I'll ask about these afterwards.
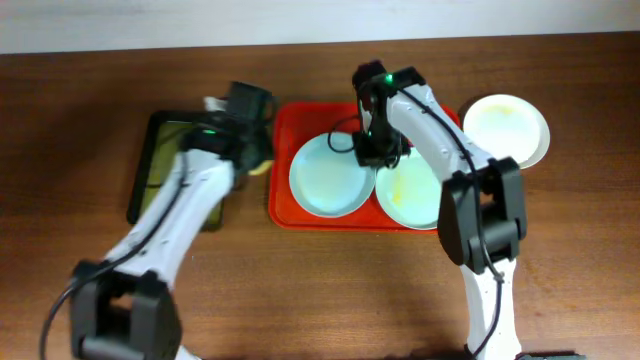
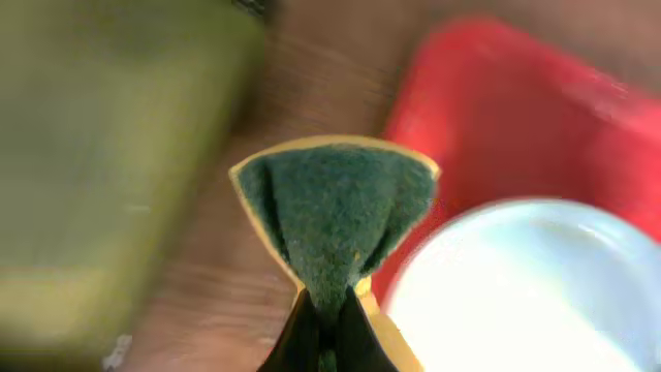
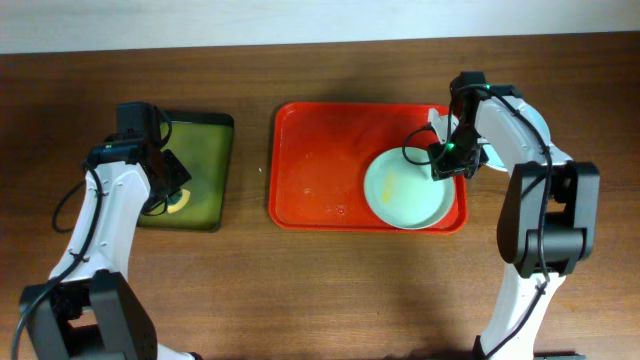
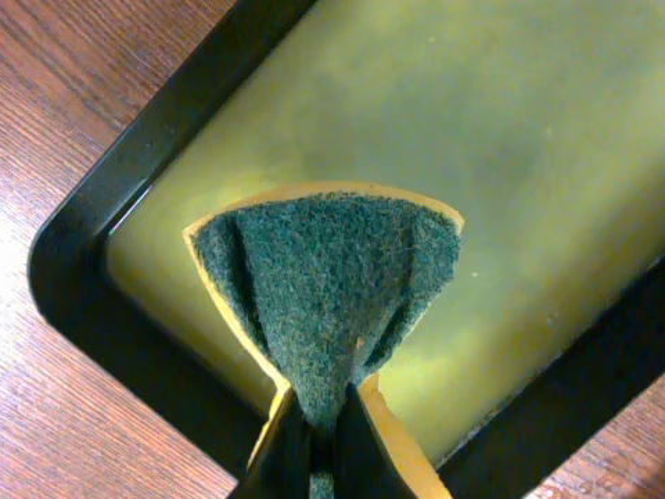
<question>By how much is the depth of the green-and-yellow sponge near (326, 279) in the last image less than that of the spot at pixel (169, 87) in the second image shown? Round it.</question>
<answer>5 inches</answer>
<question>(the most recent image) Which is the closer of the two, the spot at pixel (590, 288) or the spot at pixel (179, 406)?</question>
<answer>the spot at pixel (179, 406)</answer>
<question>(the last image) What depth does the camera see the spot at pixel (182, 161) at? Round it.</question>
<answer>about 7 inches</answer>
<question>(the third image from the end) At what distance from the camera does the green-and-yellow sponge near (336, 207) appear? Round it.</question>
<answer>about 3 inches</answer>
